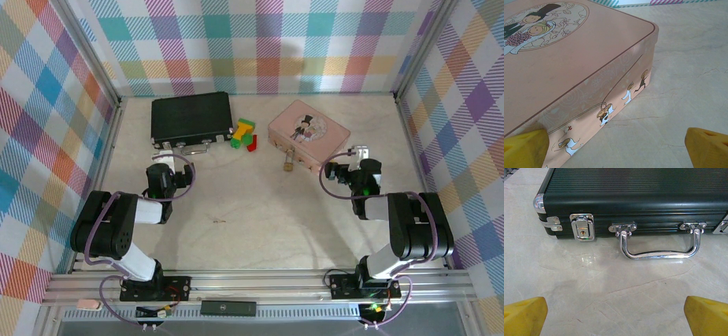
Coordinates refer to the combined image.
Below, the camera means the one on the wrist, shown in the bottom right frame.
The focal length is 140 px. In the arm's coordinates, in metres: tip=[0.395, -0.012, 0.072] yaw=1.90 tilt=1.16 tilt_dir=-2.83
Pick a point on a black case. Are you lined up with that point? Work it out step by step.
Black case: pixel (637, 192)
Going straight down, the gripper lands at: (612, 324)
Error right in the image: about 0.025 m
Error up in the image: about 0.123 m
Image right, in the arm's axes = (cos(yaw), sin(yaw)) = (cos(1.90), sin(1.90)) = (-0.323, 0.946)
Image up, in the arm's axes = (-sin(yaw), cos(yaw)) = (-0.946, -0.323)
Move = error right * image right + error up * image up = 0.025 * (-0.323, 0.946) + 0.123 * (-0.946, -0.323) = (-0.124, -0.016) m
New position = tip + move = (0.395, -0.012) + (-0.124, -0.016) = (0.271, -0.028) m
Distance to move = sqrt((-0.124)^2 + (-0.016)^2) = 0.125 m
Lined up (within 0.02 m)? 0.125 >= 0.02, so no
